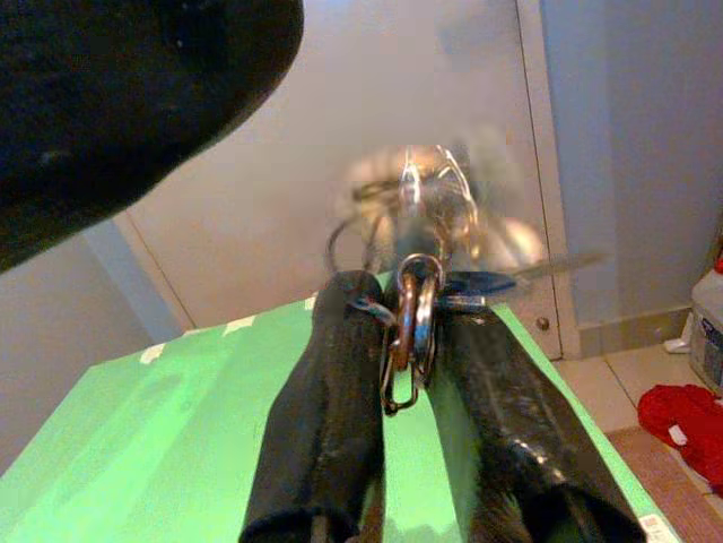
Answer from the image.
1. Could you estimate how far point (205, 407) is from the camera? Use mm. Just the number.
536
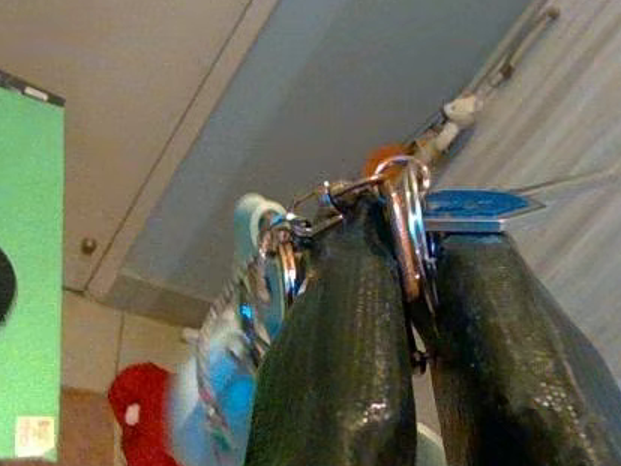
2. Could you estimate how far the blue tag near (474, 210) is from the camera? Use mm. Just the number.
83
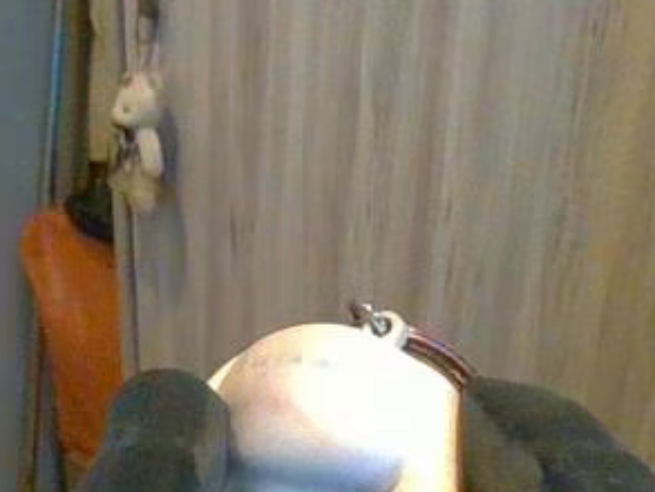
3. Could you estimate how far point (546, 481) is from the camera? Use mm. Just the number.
73
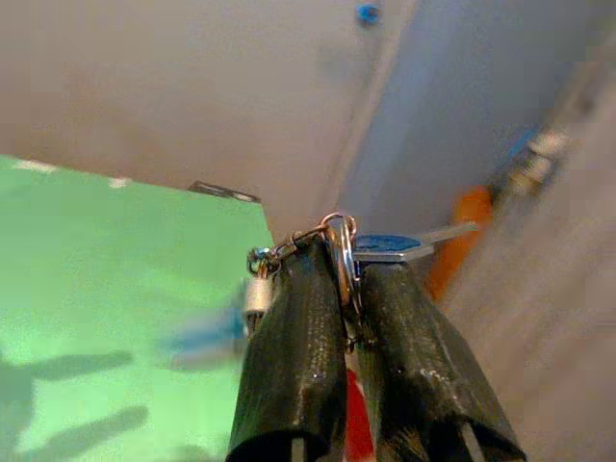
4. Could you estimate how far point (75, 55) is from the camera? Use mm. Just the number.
883
